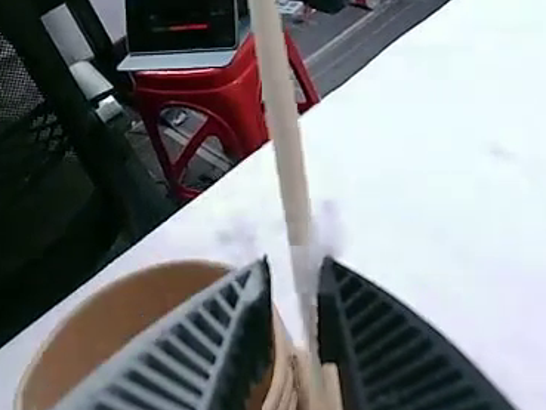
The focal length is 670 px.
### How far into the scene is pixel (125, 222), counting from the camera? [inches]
34.8in

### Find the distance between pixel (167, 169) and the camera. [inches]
58.2in

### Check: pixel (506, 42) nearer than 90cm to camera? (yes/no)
yes

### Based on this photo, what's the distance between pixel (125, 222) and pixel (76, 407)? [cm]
80.7cm

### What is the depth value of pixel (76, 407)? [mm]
95mm

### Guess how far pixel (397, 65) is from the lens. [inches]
22.4in

